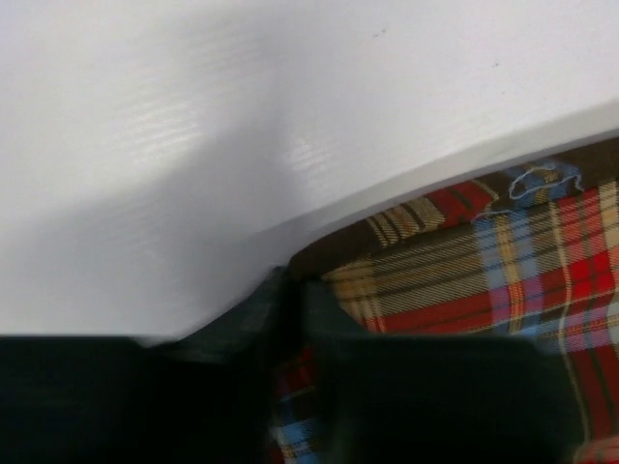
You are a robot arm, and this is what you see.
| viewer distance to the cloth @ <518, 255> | 6 inches |
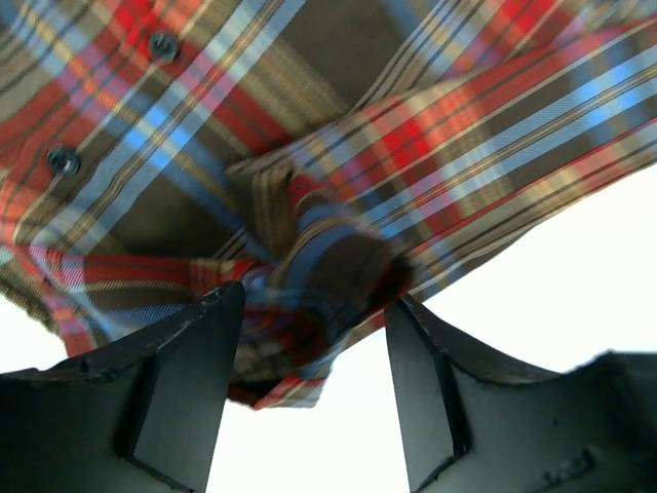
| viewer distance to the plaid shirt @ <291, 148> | 7 inches |
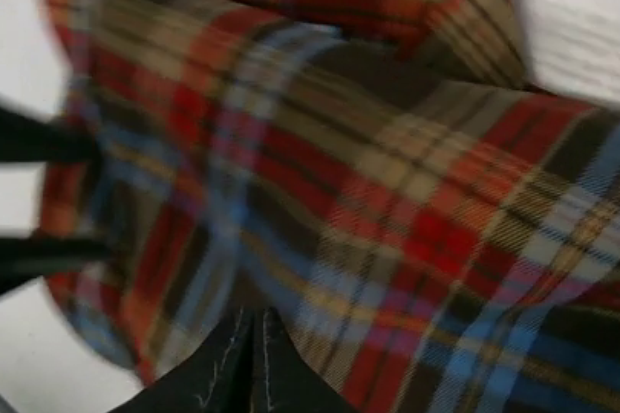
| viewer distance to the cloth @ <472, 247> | 7 inches |
